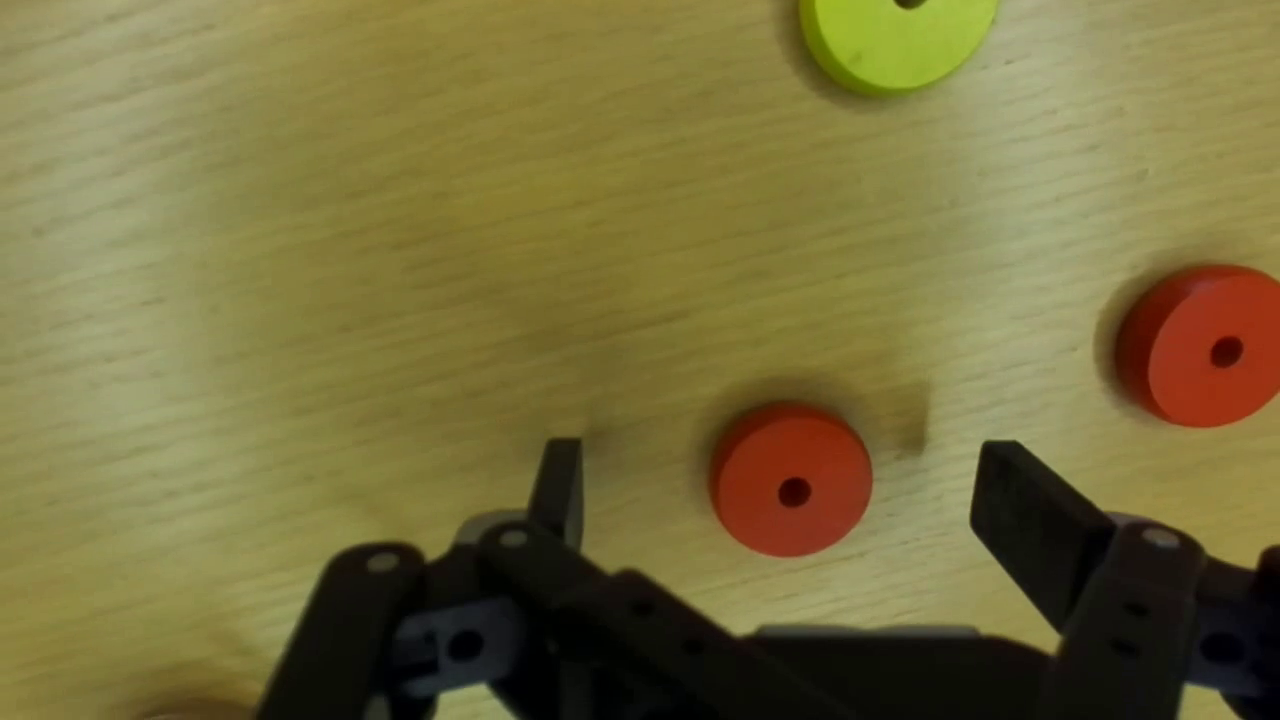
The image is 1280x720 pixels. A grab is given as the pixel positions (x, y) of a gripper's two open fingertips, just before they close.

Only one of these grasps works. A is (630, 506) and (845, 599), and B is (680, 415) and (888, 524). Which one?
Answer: B

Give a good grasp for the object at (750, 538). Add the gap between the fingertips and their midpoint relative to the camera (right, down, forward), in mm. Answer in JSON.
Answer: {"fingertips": [[675, 531], [899, 412]], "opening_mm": 60, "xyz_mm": [33, 26, 173]}

